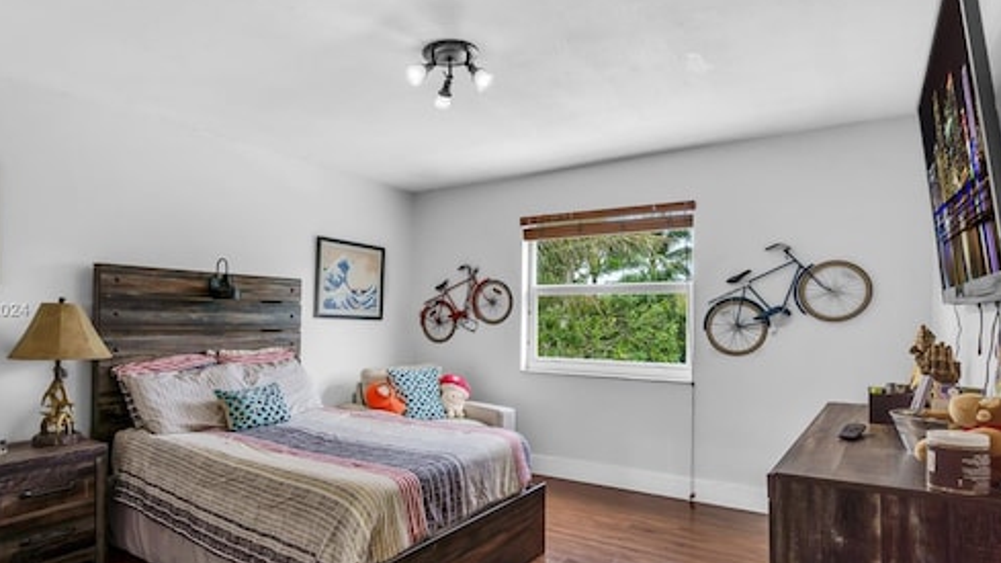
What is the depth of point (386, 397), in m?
4.60
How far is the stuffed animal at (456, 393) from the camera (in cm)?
476.2
